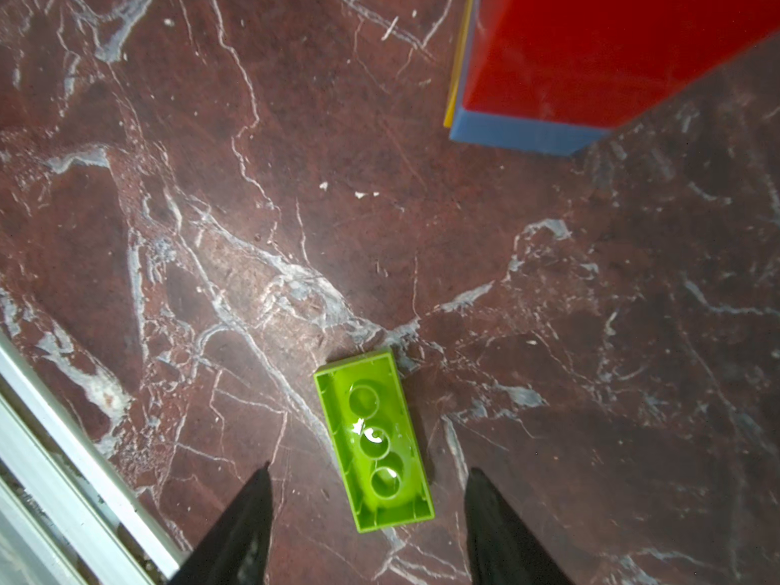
1. Exceeds 2 cm in width: the green lego brick?
Options: Yes | No
Yes
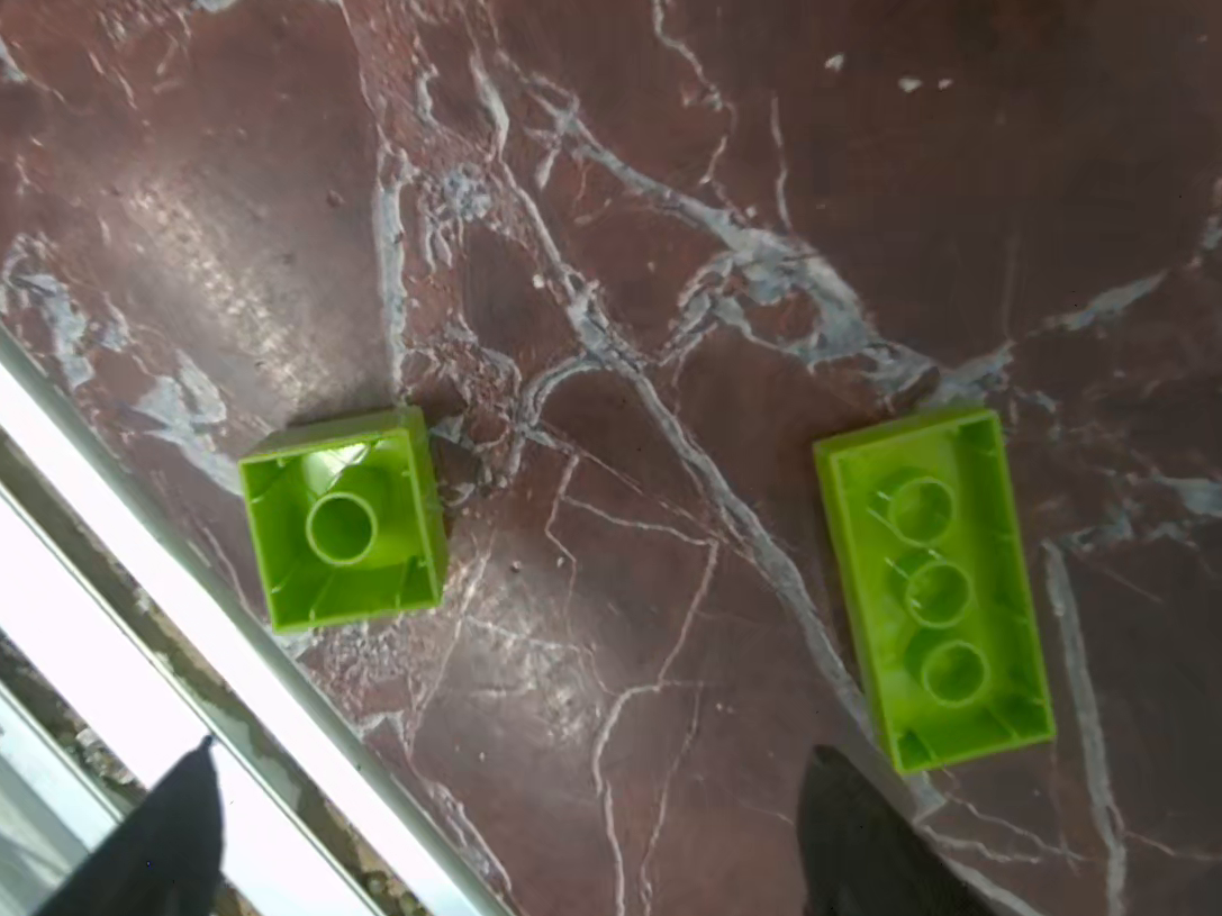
2. Exceeds 1.5 cm in width: the lime green brick near column 917, row 481?
Options: No | Yes
Yes
